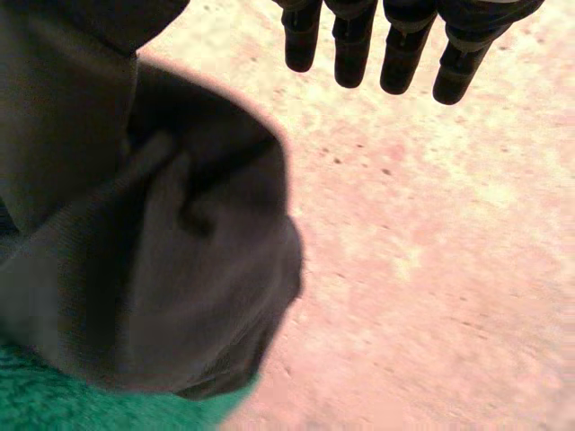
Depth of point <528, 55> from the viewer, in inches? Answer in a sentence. Point <528, 55> sits 19.9 in from the camera.
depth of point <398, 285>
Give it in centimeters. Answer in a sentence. The z-distance from the camera to point <398, 285> is 53.6 cm.
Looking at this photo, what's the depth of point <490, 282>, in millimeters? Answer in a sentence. In this image, the depth of point <490, 282> is roughly 534 mm.
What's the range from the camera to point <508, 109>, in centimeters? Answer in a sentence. The estimated depth of point <508, 109> from the camera is 51.3 cm.
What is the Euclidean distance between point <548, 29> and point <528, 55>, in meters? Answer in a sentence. Between point <548, 29> and point <528, 55>, the distance is 0.044 m.
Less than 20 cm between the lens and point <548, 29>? No
